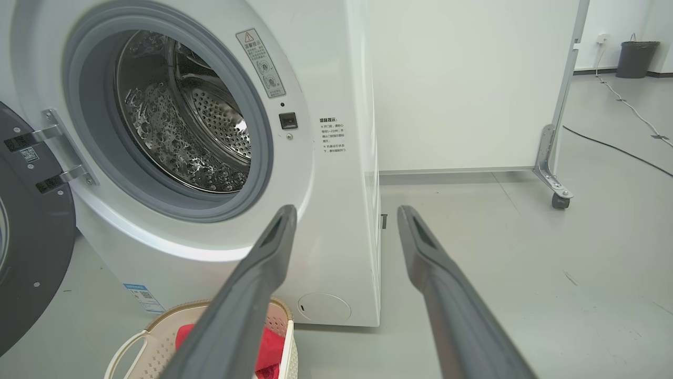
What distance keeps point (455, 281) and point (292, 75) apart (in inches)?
11.09

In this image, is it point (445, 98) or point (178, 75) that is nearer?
point (178, 75)

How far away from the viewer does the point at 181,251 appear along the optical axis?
1.582 ft

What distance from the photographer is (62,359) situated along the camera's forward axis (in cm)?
56.5

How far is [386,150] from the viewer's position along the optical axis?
966 millimetres

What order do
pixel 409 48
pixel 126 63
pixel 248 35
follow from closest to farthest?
pixel 248 35 → pixel 126 63 → pixel 409 48

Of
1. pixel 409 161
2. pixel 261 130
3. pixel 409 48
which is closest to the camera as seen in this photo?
pixel 261 130

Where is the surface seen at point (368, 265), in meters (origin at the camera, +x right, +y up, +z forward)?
(0.055, -0.124, 0.420)

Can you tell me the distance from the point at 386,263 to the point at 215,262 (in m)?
0.419

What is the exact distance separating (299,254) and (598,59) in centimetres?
339.1

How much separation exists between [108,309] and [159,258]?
1.279ft

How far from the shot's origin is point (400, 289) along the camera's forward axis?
0.609 m

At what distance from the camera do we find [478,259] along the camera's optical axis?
0.658 m

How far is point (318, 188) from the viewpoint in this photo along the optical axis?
354 mm

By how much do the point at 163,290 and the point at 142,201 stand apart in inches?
9.02

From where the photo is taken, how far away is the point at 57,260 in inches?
15.01

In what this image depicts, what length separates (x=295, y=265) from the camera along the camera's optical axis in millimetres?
443

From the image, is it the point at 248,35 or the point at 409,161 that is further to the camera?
the point at 409,161

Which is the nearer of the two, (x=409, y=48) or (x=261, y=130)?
(x=261, y=130)

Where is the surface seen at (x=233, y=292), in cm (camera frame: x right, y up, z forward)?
(-2.5, -2.5, 6.3)

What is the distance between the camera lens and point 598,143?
1127mm

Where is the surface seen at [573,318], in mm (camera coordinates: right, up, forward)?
(469, -255, 487)

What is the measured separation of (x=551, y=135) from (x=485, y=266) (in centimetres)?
54.0
